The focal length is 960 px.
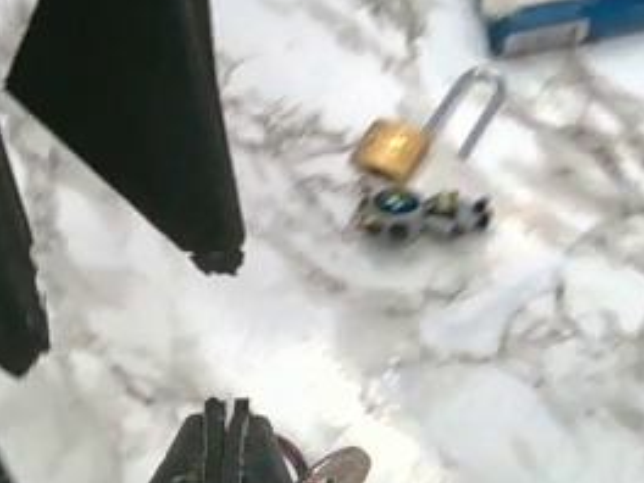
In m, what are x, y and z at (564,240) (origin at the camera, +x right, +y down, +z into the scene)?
(0.107, 0.000, 0.431)

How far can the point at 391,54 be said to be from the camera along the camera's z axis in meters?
0.52

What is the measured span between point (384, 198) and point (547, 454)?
0.13m

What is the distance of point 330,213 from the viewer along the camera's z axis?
1.529 ft

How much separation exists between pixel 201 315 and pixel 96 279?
6.3 centimetres

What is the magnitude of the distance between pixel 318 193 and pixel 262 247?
3.9 centimetres

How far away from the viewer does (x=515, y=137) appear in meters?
0.47

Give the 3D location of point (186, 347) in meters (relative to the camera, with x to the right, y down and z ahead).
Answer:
(-0.063, 0.049, 0.440)

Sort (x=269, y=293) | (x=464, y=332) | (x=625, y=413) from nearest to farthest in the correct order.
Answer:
(x=625, y=413) < (x=464, y=332) < (x=269, y=293)

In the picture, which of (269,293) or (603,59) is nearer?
(269,293)

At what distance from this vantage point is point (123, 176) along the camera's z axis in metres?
0.23

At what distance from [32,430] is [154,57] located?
0.27m

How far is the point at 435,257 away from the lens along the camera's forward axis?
0.44 m

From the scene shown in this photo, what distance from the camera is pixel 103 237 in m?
0.49

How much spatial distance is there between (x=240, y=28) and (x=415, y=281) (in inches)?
7.98

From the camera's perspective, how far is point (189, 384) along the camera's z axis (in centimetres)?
42.9

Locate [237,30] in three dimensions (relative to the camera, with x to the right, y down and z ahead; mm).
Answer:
(-48, -119, 553)

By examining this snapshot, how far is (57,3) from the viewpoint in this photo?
0.754 feet

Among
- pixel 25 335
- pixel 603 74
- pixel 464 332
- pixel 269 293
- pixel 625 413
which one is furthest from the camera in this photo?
pixel 603 74

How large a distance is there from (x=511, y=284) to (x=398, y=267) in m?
0.05

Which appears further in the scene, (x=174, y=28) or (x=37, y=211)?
(x=37, y=211)

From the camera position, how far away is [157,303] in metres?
0.46
